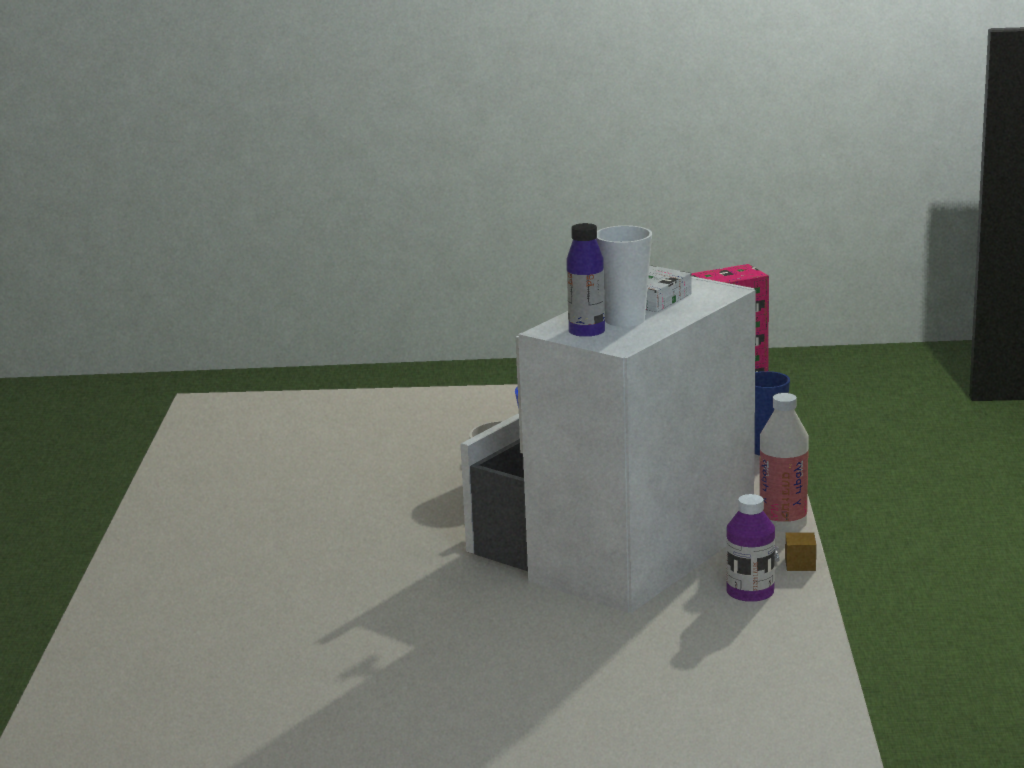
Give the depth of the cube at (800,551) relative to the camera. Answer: 2.40 metres
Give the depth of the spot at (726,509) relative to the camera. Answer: 2.46 metres
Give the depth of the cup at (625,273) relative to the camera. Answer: 2.27 metres
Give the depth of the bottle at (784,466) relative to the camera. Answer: 2.48 metres
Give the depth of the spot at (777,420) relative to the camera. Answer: 2.47 metres
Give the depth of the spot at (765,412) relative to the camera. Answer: 2.71 metres
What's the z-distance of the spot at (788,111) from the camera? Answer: 5.19 metres
